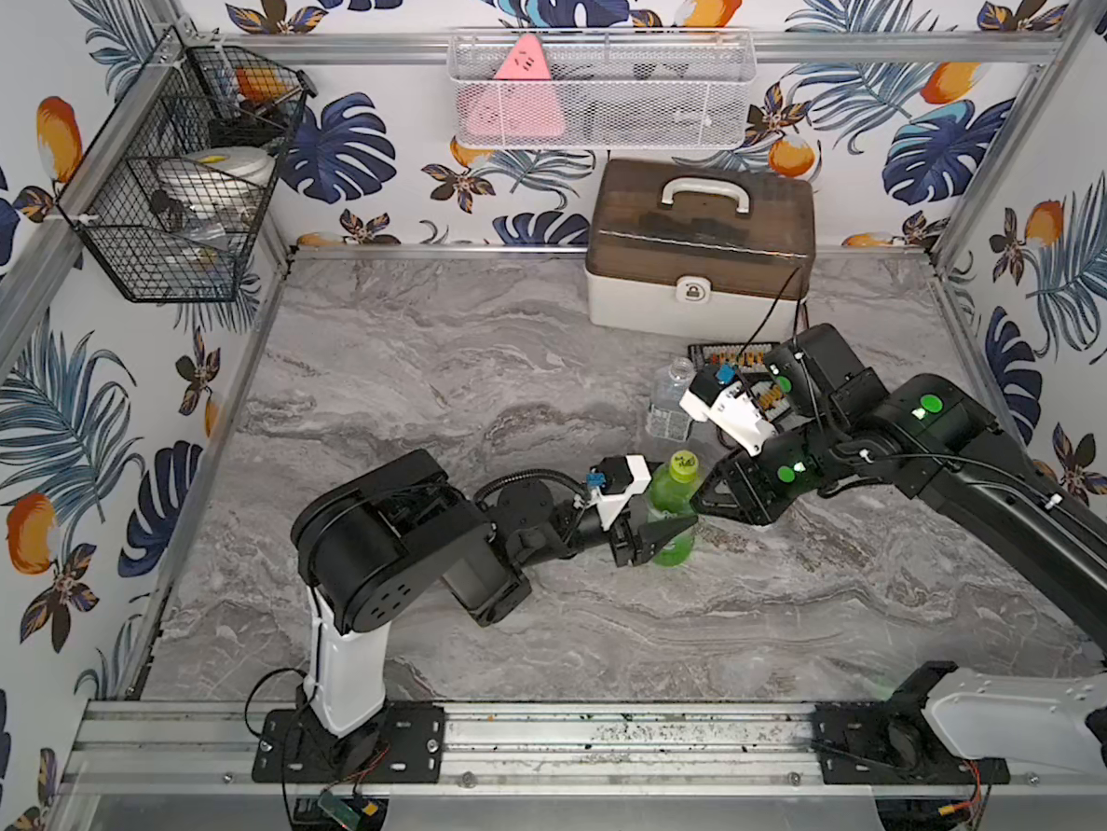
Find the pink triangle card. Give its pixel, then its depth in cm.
(522, 101), 92.0 cm
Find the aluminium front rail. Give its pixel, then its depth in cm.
(632, 745), 77.2 cm
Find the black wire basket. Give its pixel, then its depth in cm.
(170, 200), 84.1 cm
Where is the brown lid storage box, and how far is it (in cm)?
(672, 249), 96.8 cm
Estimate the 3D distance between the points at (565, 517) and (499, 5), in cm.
66.7
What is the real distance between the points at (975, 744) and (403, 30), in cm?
100.5
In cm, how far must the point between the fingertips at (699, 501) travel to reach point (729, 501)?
3.0
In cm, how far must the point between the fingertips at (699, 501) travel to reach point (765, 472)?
11.0
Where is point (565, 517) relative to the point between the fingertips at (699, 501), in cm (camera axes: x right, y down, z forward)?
-13.8, 3.0, 5.0
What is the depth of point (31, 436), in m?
0.69
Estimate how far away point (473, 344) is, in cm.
111.4
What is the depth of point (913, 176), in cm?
115.4
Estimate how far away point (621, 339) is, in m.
1.12
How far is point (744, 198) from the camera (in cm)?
101.3
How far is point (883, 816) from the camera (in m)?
0.72
